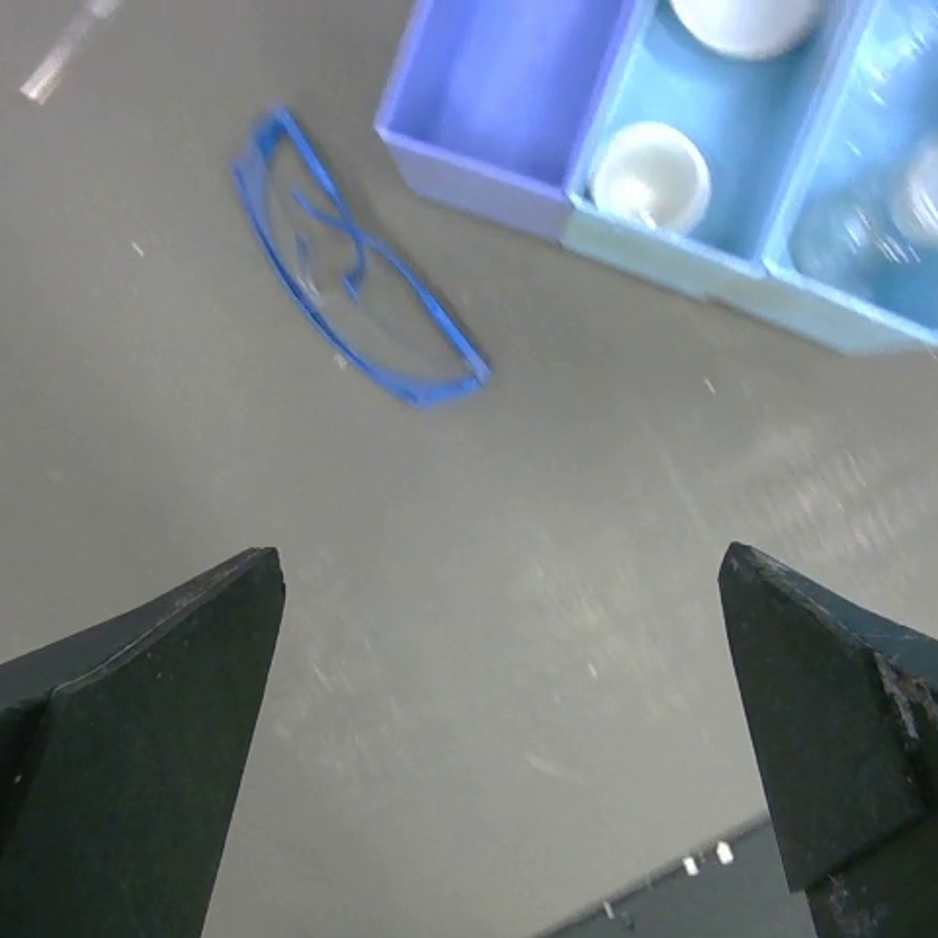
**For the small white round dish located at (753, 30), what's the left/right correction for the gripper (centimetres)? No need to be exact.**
Right 11 centimetres

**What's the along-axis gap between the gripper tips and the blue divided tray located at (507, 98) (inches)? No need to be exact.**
10 inches

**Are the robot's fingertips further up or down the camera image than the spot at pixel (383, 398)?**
Down

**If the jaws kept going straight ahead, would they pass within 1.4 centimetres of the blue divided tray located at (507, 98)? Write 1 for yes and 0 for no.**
0

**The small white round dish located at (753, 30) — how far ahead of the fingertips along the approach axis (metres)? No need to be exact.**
0.26 metres

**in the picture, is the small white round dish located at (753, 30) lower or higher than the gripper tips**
Higher

